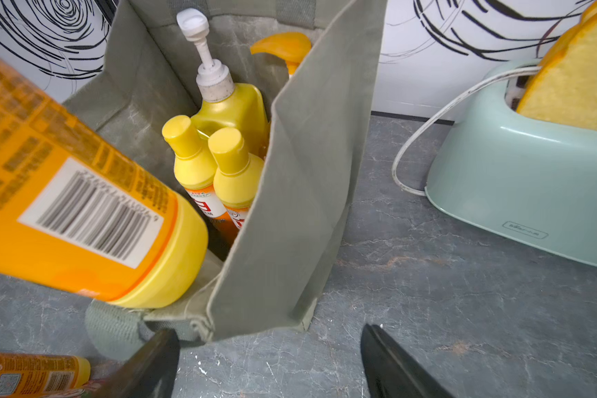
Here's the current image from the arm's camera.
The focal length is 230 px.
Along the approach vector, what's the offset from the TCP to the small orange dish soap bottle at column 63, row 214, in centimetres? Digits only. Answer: 0.5
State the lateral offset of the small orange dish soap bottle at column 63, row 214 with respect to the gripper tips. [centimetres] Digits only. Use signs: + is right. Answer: -7.0
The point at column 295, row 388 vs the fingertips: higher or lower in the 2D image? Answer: lower
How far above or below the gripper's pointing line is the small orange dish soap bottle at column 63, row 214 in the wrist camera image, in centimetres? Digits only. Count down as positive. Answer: -5.0
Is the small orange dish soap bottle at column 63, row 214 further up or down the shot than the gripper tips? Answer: up
